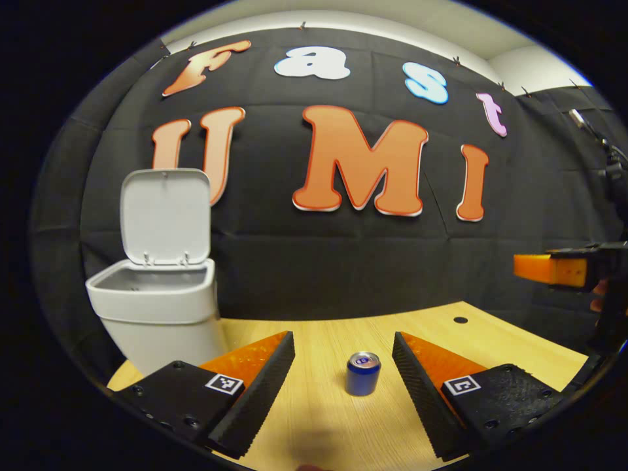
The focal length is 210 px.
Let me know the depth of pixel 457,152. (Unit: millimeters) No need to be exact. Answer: 538
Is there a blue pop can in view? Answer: yep
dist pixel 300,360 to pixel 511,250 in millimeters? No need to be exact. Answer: 1016
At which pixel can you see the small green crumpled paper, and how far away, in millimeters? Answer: small green crumpled paper not visible
